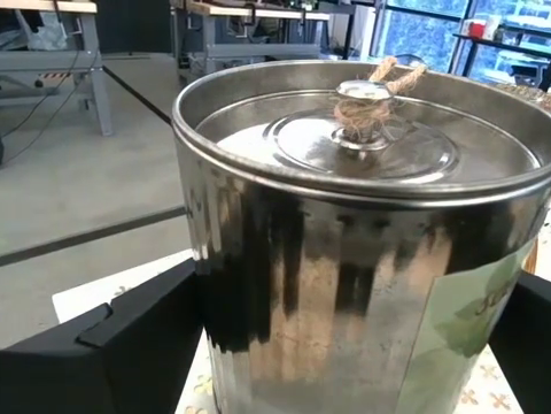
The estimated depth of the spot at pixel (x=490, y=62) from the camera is 362 cm.
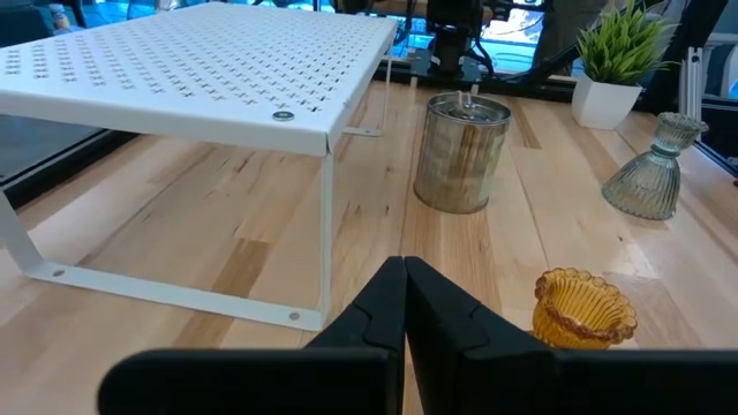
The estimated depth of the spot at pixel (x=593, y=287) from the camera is 18 cm.
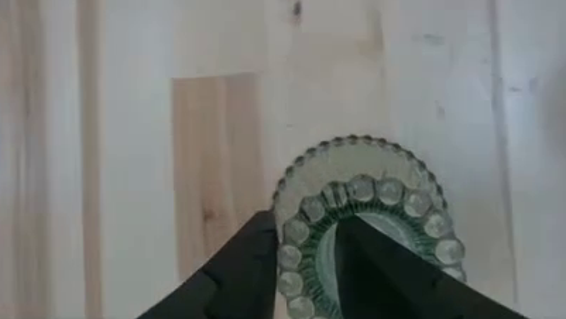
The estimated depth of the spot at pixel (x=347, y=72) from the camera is 16 cm.
